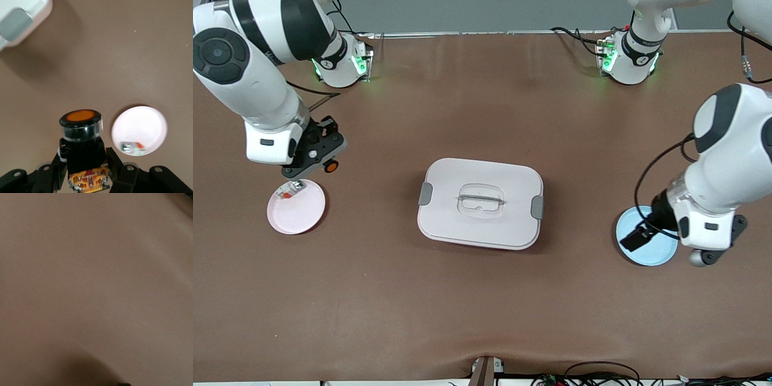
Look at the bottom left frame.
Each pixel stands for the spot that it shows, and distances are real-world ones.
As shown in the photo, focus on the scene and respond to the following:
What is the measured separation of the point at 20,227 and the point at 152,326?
30.1 centimetres

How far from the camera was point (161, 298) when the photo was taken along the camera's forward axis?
0.530 m

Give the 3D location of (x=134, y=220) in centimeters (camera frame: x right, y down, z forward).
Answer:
(6.5, -12.1, 49.6)

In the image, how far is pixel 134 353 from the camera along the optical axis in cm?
53.1

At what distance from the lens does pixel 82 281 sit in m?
0.485

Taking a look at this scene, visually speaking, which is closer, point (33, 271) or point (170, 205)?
point (33, 271)

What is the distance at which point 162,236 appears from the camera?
0.513 meters

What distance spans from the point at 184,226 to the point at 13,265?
31.0 centimetres

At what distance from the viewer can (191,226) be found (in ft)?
1.715

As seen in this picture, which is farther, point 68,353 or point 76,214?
point 68,353

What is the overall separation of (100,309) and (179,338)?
0.557ft

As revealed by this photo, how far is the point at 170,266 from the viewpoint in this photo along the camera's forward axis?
0.525m

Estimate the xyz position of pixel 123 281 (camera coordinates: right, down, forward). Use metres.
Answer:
(0.046, -0.015, 0.505)

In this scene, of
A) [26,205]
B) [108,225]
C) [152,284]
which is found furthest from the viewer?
[152,284]

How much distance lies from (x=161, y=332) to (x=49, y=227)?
11.22 inches

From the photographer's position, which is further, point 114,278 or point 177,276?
point 177,276

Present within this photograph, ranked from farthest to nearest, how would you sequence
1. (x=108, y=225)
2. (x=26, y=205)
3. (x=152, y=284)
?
(x=152, y=284), (x=108, y=225), (x=26, y=205)

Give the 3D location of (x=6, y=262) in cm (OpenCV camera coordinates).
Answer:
(-15.2, -4.5, 44.5)

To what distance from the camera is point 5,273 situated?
447 mm

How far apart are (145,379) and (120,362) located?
2.45 inches

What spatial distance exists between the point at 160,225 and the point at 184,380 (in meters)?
0.304

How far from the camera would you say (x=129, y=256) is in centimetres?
50.2

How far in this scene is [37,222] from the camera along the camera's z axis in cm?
45.0
